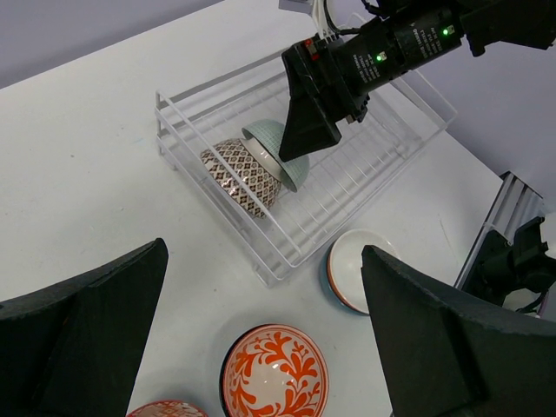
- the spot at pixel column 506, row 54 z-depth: 25 in.
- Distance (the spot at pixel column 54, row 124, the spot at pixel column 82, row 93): 3 in.
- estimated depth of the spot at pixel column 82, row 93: 20 in.
